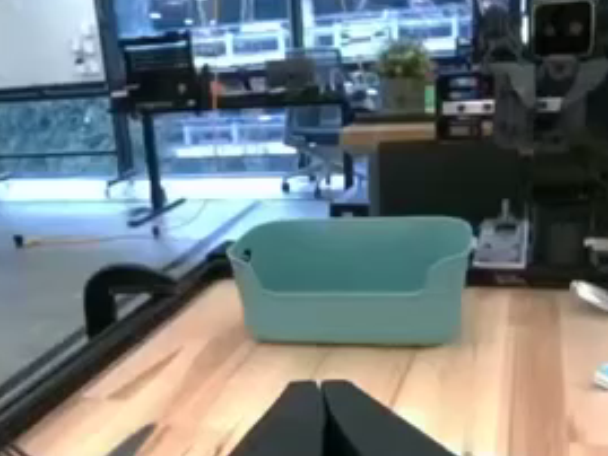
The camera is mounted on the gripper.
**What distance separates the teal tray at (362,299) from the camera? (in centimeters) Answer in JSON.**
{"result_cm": 59.4}

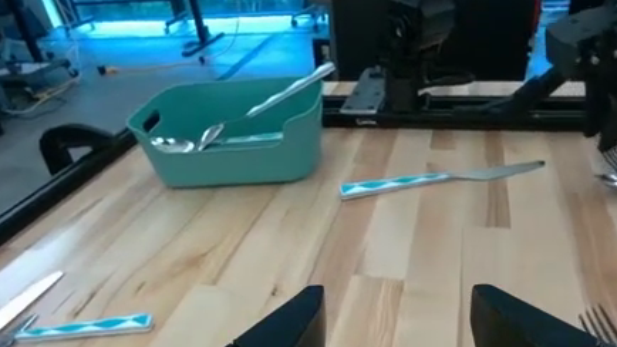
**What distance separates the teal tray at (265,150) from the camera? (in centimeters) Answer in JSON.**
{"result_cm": 47.8}

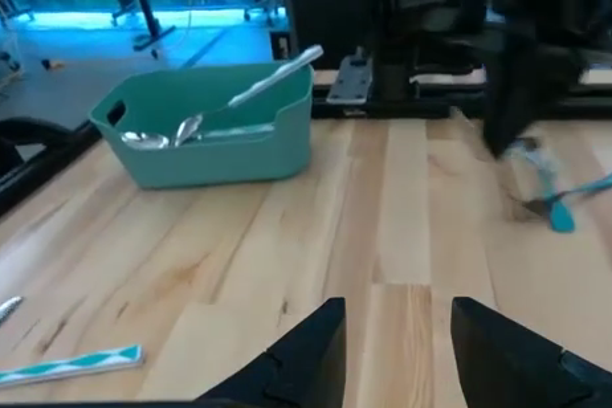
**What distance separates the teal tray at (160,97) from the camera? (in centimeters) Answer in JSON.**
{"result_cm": 47.2}

